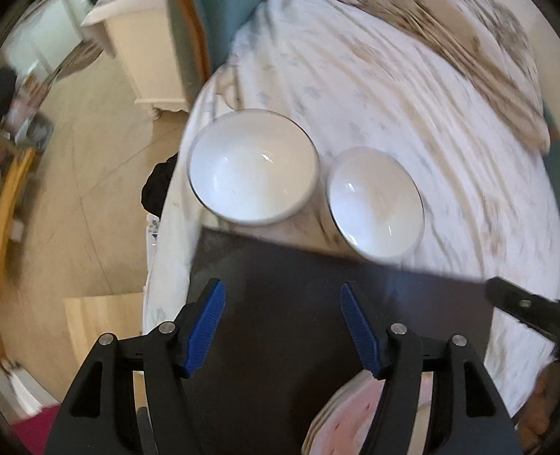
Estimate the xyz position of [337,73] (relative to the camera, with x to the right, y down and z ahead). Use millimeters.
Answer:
(90, -244, 284)

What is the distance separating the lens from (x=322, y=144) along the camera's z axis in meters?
0.253

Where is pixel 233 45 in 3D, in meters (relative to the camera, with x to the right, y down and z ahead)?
(-0.073, -0.284, 0.258)

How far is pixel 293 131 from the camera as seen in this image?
193 millimetres

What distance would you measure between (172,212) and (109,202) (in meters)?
0.668

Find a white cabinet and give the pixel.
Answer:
(142, 56)

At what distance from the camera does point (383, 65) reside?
32.0cm

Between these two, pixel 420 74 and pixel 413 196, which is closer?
pixel 413 196

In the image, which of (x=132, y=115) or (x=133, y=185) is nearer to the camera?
(x=133, y=185)

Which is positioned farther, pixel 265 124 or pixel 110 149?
pixel 110 149

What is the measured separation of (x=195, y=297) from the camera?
7.61 inches

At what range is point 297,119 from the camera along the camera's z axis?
25.6 centimetres

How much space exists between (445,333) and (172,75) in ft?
2.800

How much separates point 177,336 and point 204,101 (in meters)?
0.264

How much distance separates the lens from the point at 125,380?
0.053 m

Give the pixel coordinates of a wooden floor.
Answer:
(81, 230)

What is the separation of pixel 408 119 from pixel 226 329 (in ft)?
1.284

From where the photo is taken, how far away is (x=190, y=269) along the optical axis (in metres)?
0.199

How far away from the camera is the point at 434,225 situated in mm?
258
